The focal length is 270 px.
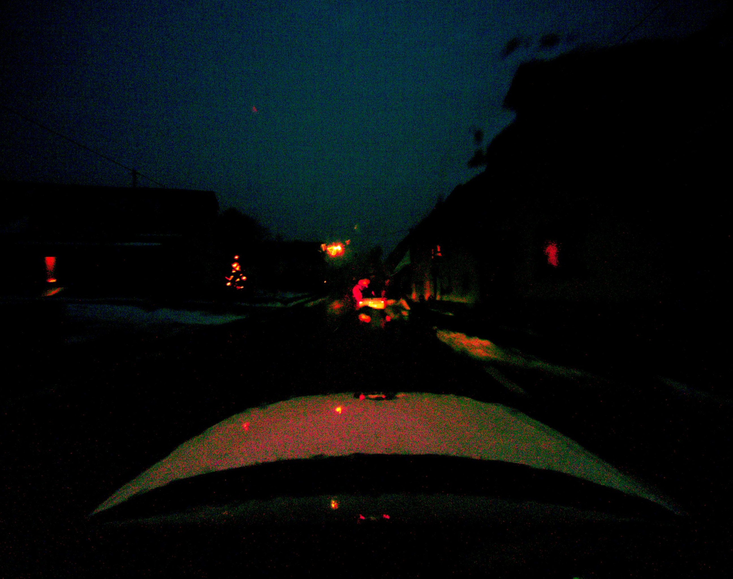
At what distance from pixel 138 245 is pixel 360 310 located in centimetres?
1597

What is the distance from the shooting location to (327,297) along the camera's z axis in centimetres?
3403

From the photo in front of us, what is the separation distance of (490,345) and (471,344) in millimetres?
398

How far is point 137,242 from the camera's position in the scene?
799 inches

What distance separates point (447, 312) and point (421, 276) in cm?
1106

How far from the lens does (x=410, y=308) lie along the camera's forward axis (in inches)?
726

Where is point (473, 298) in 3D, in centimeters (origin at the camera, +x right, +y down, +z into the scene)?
(542, 54, 1457)

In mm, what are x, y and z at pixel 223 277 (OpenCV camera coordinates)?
(-16033, -1086, 29692)

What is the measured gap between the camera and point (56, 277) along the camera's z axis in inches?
759

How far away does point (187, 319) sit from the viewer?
12338 mm

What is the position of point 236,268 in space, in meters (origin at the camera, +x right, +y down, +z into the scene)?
(-12.49, -1.76, 25.43)

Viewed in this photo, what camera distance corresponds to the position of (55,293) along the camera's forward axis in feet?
60.8

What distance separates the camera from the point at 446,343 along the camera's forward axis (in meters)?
7.27

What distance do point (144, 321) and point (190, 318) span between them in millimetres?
1660

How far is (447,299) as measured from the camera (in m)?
18.7

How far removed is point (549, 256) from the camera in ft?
35.6
